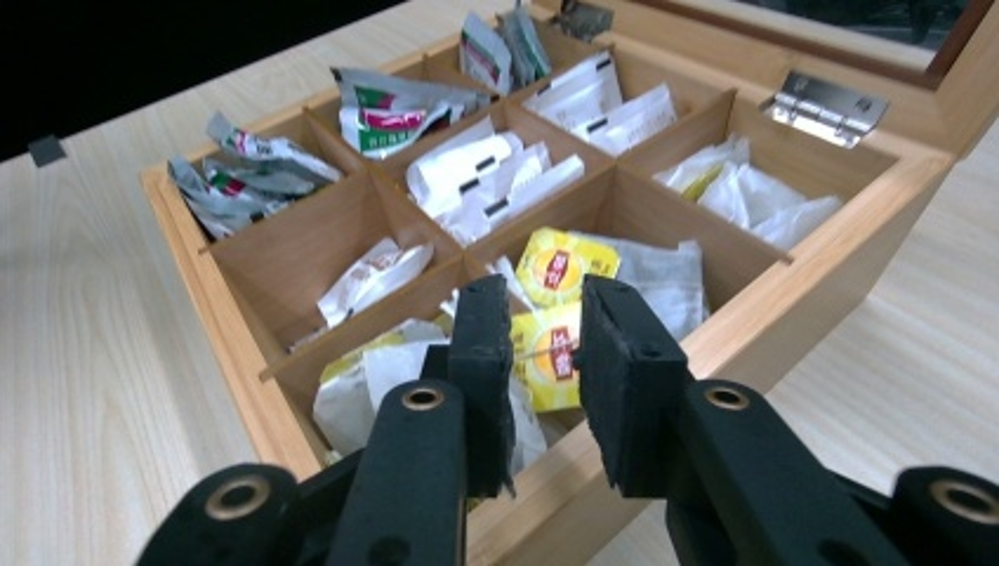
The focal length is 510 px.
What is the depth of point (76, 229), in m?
0.335
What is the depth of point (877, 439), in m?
0.186
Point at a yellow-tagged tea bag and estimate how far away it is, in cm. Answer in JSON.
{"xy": [545, 328], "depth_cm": 14.6}
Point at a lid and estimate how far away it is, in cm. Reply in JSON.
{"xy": [764, 45], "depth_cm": 21.1}
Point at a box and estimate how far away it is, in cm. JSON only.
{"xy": [781, 291], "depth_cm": 14.4}
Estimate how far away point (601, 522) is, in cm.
14.8
